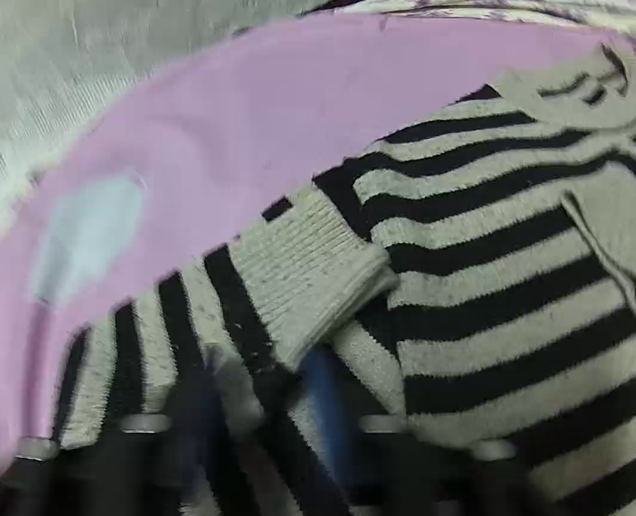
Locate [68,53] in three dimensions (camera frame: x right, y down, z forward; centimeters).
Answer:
(-44.1, -38.7, 47.9)

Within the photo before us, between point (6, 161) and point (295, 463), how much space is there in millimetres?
852

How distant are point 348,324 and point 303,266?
0.102 ft

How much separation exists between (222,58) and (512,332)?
0.431 metres

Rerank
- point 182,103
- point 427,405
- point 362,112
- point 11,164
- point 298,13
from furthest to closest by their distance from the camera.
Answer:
point 11,164 > point 298,13 > point 182,103 > point 362,112 > point 427,405

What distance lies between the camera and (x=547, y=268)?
0.121 m

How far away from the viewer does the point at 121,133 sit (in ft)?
1.338

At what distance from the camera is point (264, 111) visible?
0.286 meters

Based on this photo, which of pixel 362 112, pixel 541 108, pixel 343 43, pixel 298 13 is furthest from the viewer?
pixel 298 13

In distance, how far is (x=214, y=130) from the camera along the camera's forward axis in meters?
0.297

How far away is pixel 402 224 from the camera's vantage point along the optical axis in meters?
0.151

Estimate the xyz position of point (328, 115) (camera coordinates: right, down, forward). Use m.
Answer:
(0.010, -0.103, 0.252)

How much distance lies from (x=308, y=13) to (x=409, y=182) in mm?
466

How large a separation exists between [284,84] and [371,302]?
250mm

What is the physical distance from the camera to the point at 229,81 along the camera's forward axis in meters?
0.353

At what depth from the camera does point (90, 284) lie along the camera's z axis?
22.8cm

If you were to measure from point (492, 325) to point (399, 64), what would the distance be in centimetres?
24.4

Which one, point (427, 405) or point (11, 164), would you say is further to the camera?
point (11, 164)

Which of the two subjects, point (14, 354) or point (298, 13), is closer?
point (14, 354)

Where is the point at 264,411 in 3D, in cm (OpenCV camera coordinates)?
(-1.7, 5.1, 11.3)

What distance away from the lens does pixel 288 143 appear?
9.57 inches

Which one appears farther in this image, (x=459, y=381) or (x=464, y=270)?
(x=464, y=270)

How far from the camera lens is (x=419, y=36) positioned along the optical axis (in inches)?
11.58
